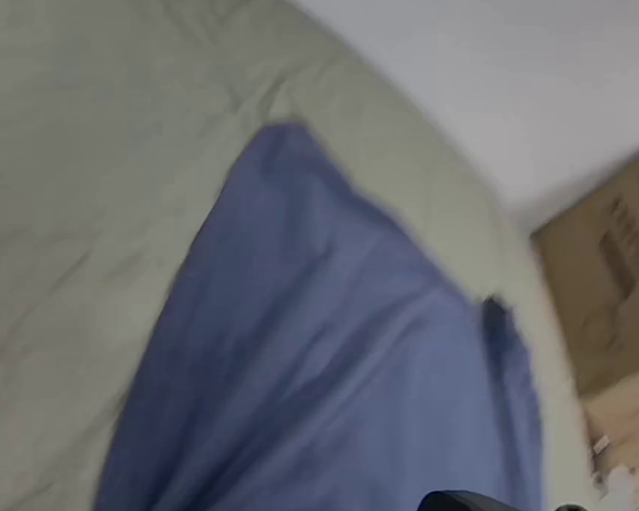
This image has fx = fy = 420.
How far does the camera sit from point (119, 241) (inches)? Format: JSON
=> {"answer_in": 9.5}
What's the range from the camera to point (274, 207) (inches)? Format: JSON
=> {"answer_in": 14.3}
Could you estimate how far point (335, 481) is from the camera (inches)? Format: JSON
=> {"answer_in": 10.0}
Could you estimate how far point (332, 189) is from the camera (inches)? Format: JSON
=> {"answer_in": 17.4}
In terms of depth, which comes first from the camera: point (17, 233) or point (142, 291)? Format: JSON
=> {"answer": "point (17, 233)"}
Need depth of point (23, 101) from the camera. In inches, please. Format: JSON
=> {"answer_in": 9.8}
